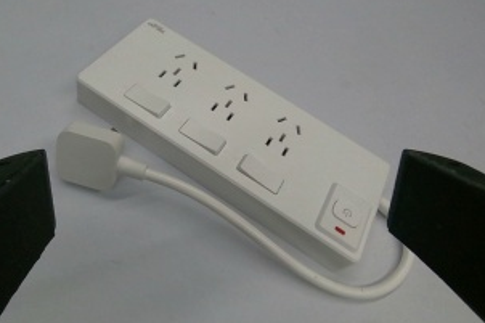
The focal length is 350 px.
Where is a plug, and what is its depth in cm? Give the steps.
Location: (92, 163)
Edges: (57, 147), (145, 171)
Apparent size = √((145 − 57)² + (171 − 147)²) = 91 px
Real size ≈ 5.3 cm
Distance = focal length × real size ÷ apparent size = 350 × 5.3 ÷ 91 = 20.4 cm
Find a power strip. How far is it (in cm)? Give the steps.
Location: (278, 164)
Edges: (104, 56), (372, 224)
Apparent size = √((372 − 104)² + (224 − 56)²) = 316 px
Real size ≈ 21.3 cm
Distance = focal length × real size ÷ apparent size = 350 × 21.3 ÷ 316 = 23.6 cm
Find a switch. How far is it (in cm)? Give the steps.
Location: (198, 134)
Edges: (185, 124), (220, 147)
Apparent size = √((220 − 185)² + (147 − 124)²) = 42 px
Real size ≈ 2.8 cm
Distance = focal length × real size ÷ apparent size = 350 × 2.8 ÷ 42 = 23.3 cm
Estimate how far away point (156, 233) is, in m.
0.215
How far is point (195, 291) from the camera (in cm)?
20.2
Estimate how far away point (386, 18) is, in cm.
39.7
